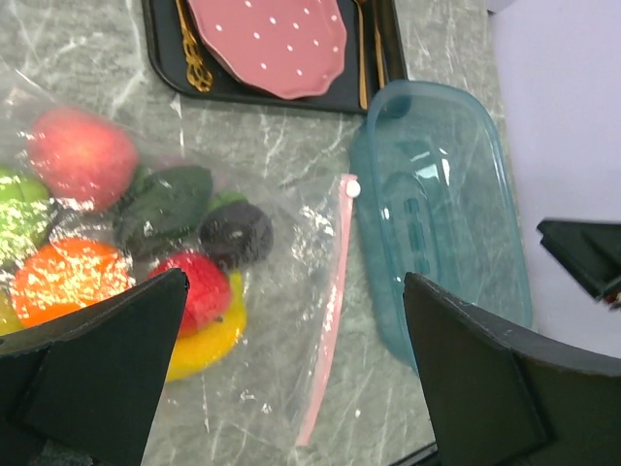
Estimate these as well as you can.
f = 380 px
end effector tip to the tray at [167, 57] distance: 31.6 centimetres
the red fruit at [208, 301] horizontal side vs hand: left
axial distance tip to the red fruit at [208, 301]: 7.0 centimetres
